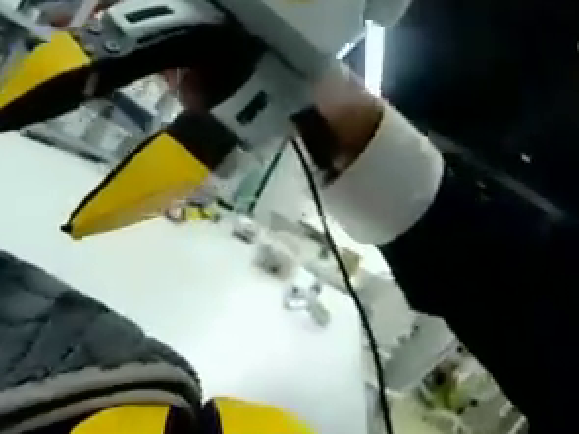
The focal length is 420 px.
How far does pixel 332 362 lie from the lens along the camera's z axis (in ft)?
2.20

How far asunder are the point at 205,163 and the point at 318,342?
0.66 metres

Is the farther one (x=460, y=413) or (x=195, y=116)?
(x=460, y=413)

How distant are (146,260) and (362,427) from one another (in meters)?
0.41

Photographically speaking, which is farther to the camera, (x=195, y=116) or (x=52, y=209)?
(x=52, y=209)

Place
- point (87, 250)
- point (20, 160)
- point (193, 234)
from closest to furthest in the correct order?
point (87, 250) → point (20, 160) → point (193, 234)

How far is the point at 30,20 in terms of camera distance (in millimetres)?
1892

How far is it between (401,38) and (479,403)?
3718 mm

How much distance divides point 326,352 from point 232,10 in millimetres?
642

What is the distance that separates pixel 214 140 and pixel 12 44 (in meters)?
3.23

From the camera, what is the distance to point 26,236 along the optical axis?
408 millimetres

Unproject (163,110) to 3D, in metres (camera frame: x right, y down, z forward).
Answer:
(-1.174, -1.024, 3.775)

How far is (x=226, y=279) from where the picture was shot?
2.794 feet

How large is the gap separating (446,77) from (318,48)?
434.8cm

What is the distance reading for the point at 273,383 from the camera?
1.422 feet

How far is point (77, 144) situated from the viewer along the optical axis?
9.457 feet

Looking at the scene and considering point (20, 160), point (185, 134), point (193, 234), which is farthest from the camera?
point (193, 234)

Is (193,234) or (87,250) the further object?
(193,234)

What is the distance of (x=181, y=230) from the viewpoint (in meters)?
1.12

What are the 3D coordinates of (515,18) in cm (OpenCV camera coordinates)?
(181.4, -143.5, 257.8)

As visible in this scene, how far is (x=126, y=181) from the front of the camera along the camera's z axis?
0.12 meters

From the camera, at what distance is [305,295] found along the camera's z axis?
3.113 feet

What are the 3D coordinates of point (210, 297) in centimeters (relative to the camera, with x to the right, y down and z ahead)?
(-12.0, 12.6, 63.6)
